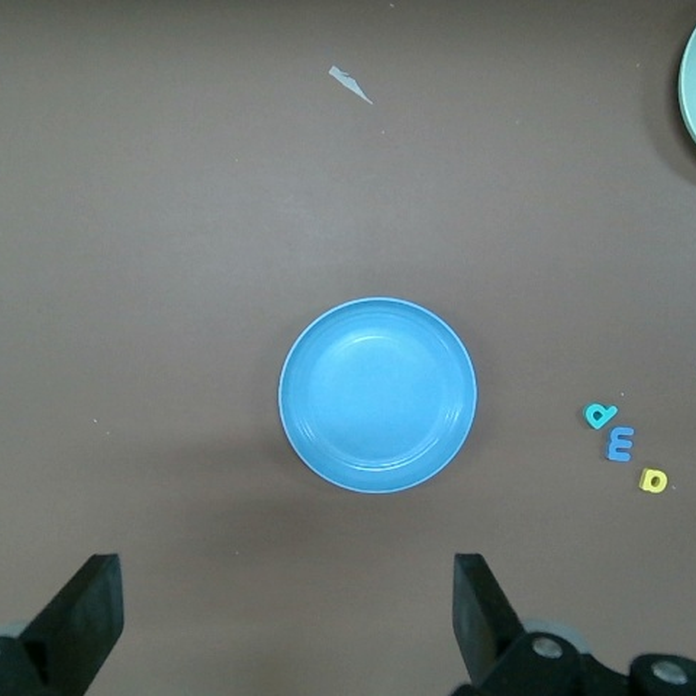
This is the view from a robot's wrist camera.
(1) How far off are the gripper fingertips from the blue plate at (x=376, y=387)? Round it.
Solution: 42 cm
